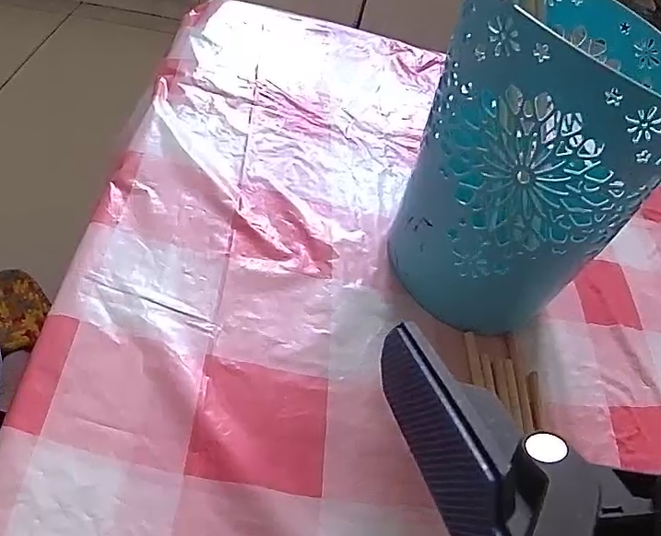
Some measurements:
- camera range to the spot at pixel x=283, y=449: 22.1 centimeters
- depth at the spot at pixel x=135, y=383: 21.7 centimeters
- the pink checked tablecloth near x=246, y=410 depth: 22.7 centimeters
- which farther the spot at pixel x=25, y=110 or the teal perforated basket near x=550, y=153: the spot at pixel x=25, y=110
